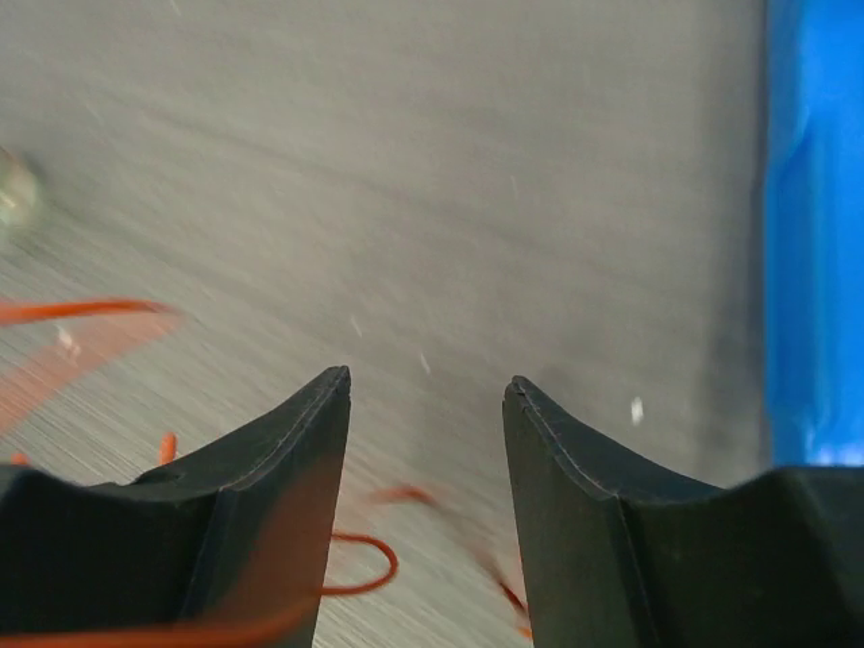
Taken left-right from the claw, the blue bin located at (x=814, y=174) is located 96 mm to the right.
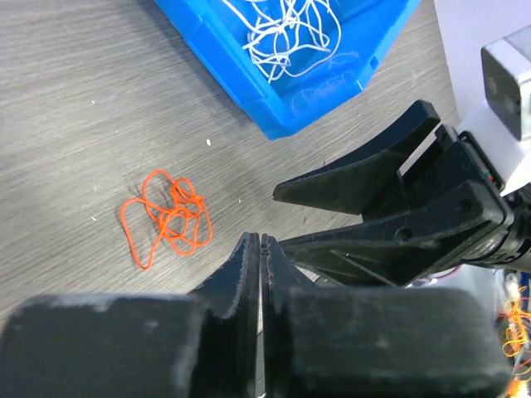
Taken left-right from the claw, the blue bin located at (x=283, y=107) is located 19 mm to the right.
